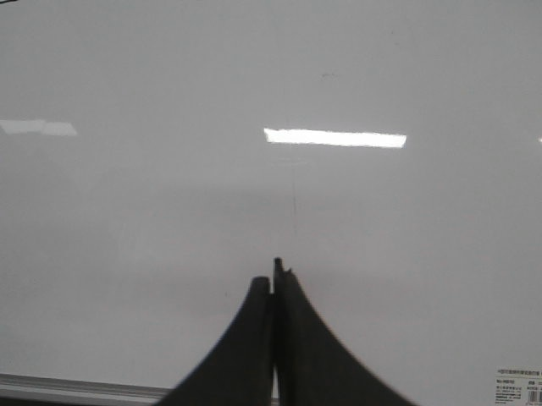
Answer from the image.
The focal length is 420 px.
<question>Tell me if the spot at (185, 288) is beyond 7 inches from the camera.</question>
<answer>yes</answer>
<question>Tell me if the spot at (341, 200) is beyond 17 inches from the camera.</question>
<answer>no</answer>
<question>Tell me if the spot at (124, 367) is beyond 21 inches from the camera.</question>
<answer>no</answer>
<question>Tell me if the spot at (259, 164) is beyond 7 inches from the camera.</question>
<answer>yes</answer>
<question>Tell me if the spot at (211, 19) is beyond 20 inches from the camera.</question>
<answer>no</answer>
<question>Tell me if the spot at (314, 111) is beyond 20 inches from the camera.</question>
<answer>no</answer>
